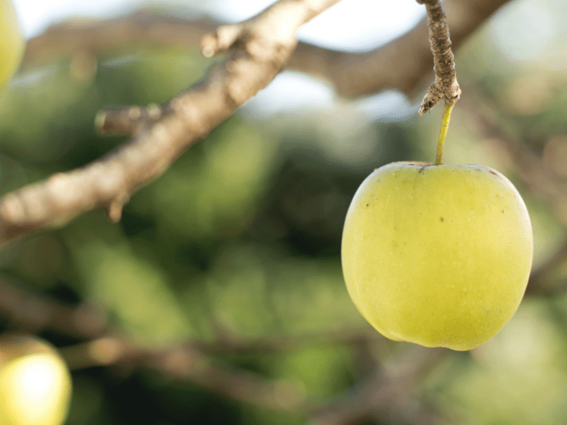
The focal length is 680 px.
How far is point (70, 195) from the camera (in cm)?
25.8
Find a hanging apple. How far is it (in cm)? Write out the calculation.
Position in the image: (438, 252)
Opposite edges: (349, 212), (523, 292)
Size in pixels = √((523 − 349)² + (292 − 212)²) = 192 px
Actual size ≈ 7.0 cm
Depth = focal length × actual size ÷ size in pixels = 680 × 7.0 ÷ 192 = 24.8 cm
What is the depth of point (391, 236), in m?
0.25
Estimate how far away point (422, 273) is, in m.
0.25
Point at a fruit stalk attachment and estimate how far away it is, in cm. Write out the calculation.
Position in the image: (443, 131)
Opposite edges: (436, 164), (449, 101)
Size in pixels = √((449 − 436)² + (164 − 101)²) = 64 px
Actual size ≈ 2.4 cm
Depth = focal length × actual size ÷ size in pixels = 680 × 2.4 ÷ 64 = 25.5 cm
